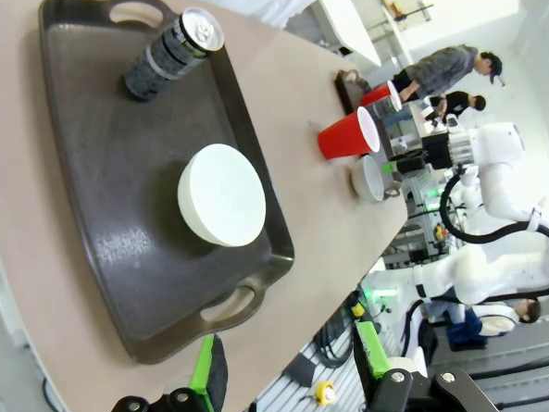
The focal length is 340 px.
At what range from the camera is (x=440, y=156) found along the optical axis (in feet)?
2.17

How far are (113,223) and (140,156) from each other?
0.08m

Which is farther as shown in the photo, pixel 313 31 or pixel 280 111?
pixel 313 31

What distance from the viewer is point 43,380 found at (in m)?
0.21

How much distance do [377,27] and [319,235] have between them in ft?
11.39

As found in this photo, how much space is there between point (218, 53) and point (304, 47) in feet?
1.59

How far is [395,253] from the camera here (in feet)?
10.50

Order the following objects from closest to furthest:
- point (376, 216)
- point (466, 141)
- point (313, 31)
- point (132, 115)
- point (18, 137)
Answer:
point (18, 137) → point (132, 115) → point (466, 141) → point (376, 216) → point (313, 31)

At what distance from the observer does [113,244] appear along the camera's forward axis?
0.30 meters

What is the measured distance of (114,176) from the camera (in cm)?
31.4

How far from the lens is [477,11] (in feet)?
9.09

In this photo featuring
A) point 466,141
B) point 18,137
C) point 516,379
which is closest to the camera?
point 18,137

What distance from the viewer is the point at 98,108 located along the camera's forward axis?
311 mm

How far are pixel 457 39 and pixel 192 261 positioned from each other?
12.930ft

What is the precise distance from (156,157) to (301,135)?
0.39 metres

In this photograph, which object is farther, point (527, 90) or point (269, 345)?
point (527, 90)

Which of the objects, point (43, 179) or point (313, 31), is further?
point (313, 31)

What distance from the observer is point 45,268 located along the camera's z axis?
0.24 meters

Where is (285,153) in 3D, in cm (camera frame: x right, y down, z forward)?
(2.1, -9.8, 61.7)

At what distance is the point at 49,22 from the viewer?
26.0 centimetres

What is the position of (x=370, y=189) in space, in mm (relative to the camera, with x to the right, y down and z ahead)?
(232, -41, 789)

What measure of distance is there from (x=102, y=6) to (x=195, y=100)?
0.599 ft

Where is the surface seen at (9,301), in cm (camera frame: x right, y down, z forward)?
(-21.2, 7.5, 20.2)
